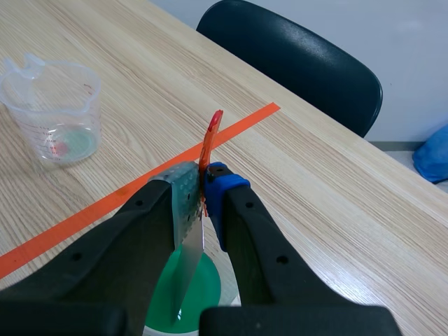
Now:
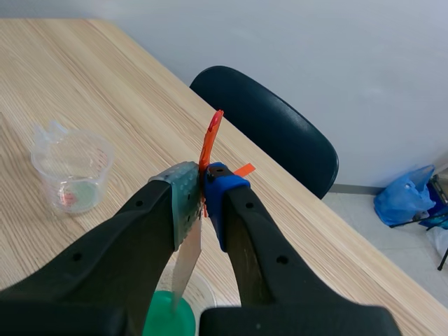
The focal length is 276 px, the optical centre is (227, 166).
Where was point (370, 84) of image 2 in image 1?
[406, 16]
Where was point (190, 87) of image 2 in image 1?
[197, 29]
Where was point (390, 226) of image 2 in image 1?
[434, 182]
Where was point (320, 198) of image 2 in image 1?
[363, 136]
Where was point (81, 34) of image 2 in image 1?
out of view
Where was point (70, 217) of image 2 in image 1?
[61, 168]
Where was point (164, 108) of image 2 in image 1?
[168, 51]
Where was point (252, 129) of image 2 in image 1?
[272, 67]
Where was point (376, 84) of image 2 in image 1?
[414, 15]
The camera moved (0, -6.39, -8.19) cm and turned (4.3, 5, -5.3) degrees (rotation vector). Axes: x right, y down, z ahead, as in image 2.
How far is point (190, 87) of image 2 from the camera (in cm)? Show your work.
Match in image 1: (197, 29)
Lens distortion: small
Corrected for the turn = (197, 29) rotated by (-4.3, -5, 5.3) degrees = (185, 49)
Shift in y = 49 - 87 = -38 px
Pixels from centre = 49 - 166 = -117 px
Depth = (focal length * move down - pixels from centre * move ahead) / shift = (276 * (-6.39) - (-117) * (-8.19)) / (-38) = (-1763.64 - 958.23) / (-38) = -2721.87 / (-38) = 71.6 cm
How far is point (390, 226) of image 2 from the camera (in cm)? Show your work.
Match in image 1: (434, 182)
Lens distortion: small
Corrected for the turn = (434, 182) rotated by (-4.3, -5, 5.3) degrees = (397, 218)
Shift in y = 218 - 226 = -8 px, too small to triangulate
Depth ≈ 178.5 cm
